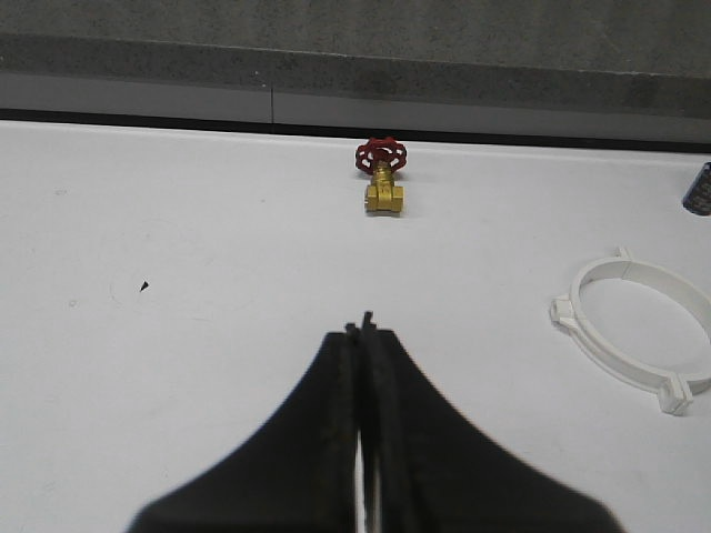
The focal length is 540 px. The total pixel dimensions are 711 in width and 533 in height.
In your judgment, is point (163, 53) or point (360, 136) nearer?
point (163, 53)

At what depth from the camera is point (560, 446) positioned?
1.181 feet

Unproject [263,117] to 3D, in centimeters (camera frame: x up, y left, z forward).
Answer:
(13.7, 10.2, 60.0)

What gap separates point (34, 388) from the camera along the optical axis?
0.363 meters

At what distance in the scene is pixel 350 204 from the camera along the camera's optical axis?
528mm

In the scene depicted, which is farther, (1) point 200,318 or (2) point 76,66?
(2) point 76,66

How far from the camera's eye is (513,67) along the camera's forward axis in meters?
0.558

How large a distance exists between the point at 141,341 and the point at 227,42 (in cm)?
30.6

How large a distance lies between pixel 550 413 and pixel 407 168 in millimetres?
292

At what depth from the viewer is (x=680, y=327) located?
0.445 meters

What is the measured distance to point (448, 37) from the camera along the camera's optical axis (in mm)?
546

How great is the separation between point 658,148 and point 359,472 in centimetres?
57.9

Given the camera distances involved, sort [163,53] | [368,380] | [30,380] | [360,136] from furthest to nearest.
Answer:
[360,136], [163,53], [30,380], [368,380]

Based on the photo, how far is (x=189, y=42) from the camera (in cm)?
53.4

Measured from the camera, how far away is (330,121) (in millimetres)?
606

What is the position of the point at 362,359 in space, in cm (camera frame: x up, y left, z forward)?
(-2.5, -0.1, 11.6)

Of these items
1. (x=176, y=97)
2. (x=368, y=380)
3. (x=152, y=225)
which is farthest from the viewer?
(x=176, y=97)

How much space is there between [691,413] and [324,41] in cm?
44.6

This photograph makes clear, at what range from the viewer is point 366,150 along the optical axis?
535mm

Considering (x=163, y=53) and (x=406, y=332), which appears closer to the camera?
(x=406, y=332)

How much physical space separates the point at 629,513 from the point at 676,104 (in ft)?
1.462

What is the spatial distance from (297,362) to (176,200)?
214 millimetres

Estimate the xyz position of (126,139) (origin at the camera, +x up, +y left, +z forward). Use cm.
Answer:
(10.8, 24.2, 57.6)
